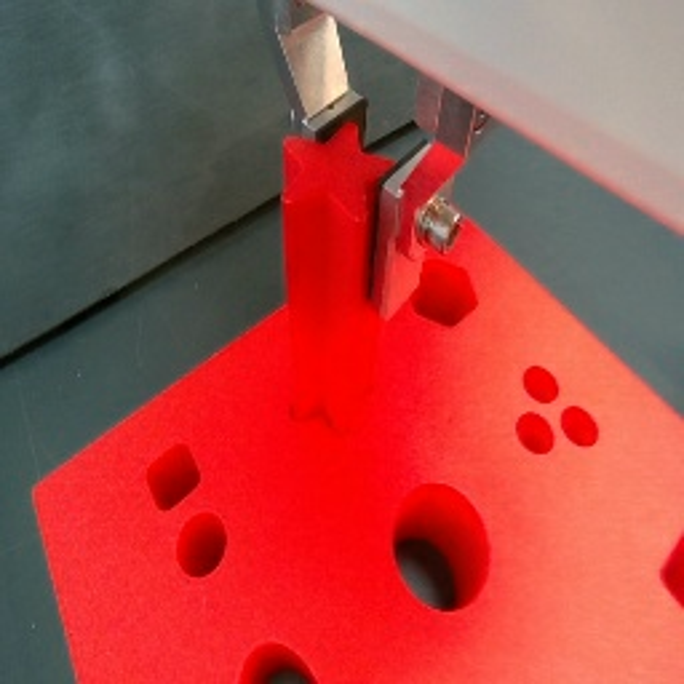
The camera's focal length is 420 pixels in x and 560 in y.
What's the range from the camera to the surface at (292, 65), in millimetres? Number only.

120

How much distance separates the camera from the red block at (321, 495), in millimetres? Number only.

163

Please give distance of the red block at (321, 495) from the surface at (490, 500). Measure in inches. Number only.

2.6

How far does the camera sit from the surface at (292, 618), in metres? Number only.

0.141

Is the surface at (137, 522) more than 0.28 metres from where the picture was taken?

No.

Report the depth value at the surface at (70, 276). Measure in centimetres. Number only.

25.4

